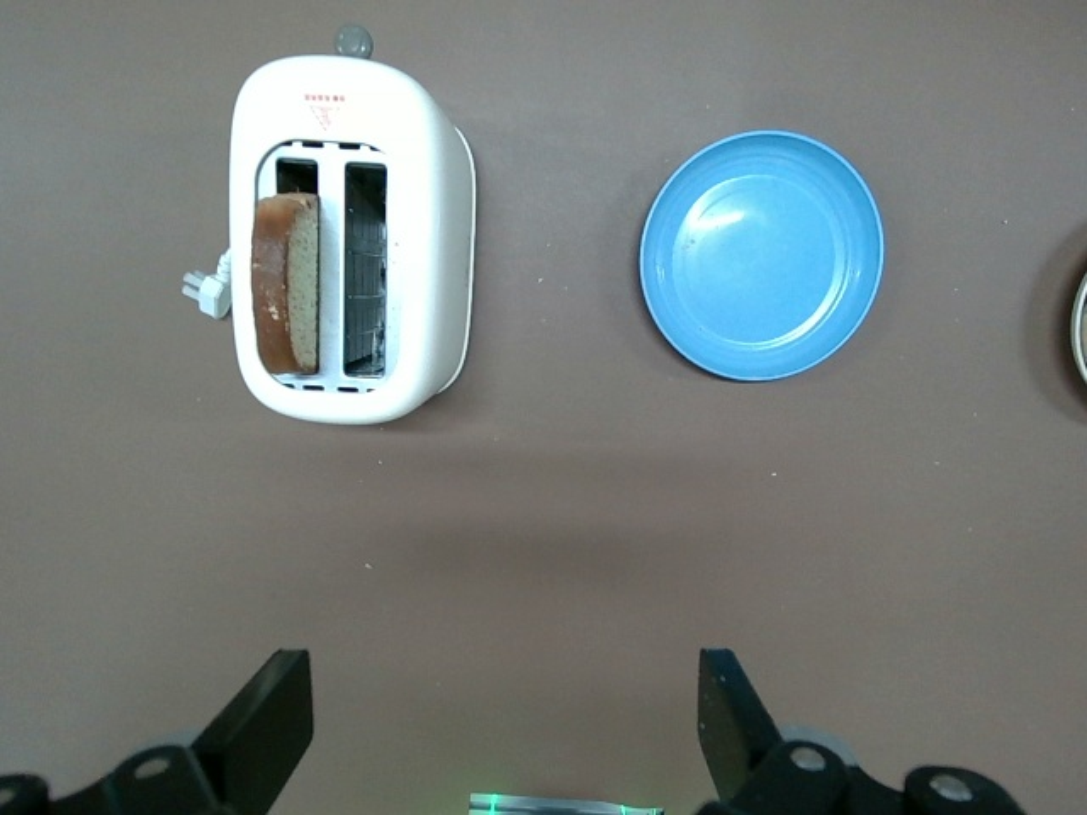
- What's the overall length of the crusty brown bread slice @ column 284, row 224 (centimetres)? Just the number.
= 9.8
- How wide must the gripper open to fit around the blue plate @ column 765, row 230 (centimetres)? Just the number.
= 19.6
- How far off is the blue plate @ column 765, row 230 from the crusty brown bread slice @ column 284, row 224 (centimetres)? Just the number.
= 37.6
